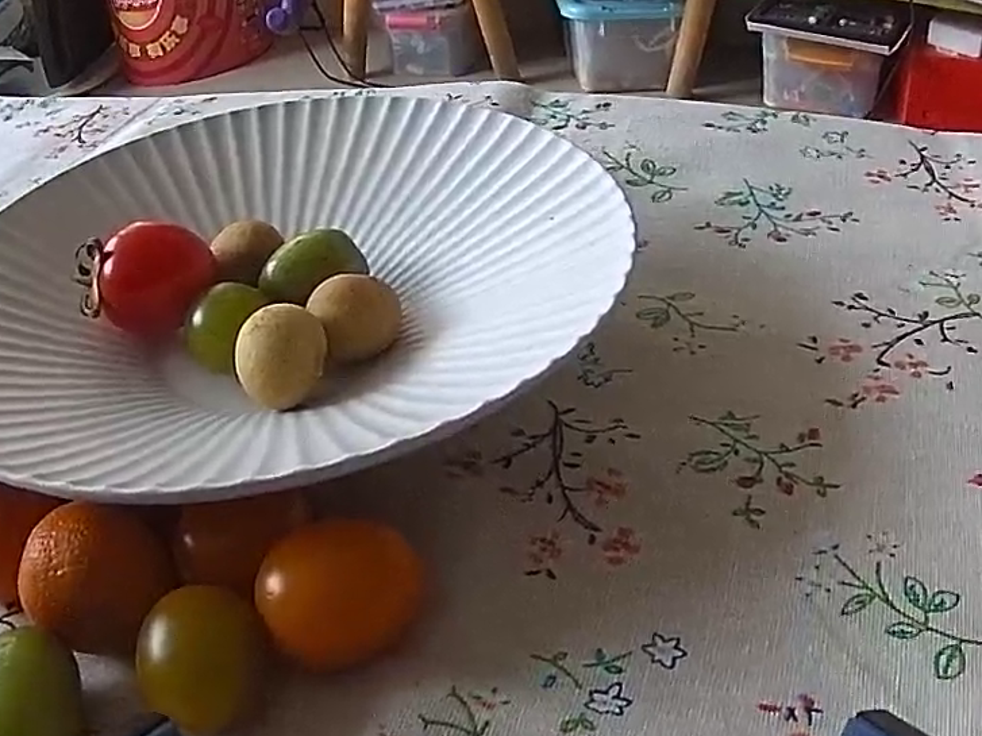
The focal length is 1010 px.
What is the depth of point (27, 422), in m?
0.23
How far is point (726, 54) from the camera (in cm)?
116.8
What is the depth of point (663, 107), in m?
0.40
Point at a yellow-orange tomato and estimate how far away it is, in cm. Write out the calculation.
Position in the image: (335, 585)
Edge pixels: (267, 629), (414, 551)
Apparent size = sqrt((414 - 267)^2 + (629 - 551)^2) = 166 px
True size: about 3.5 cm
Depth = focal length * true size / apparent size = 1010 * 3.5 / 166 = 21.3 cm
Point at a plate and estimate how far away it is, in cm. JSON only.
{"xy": [501, 238], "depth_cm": 29.4}
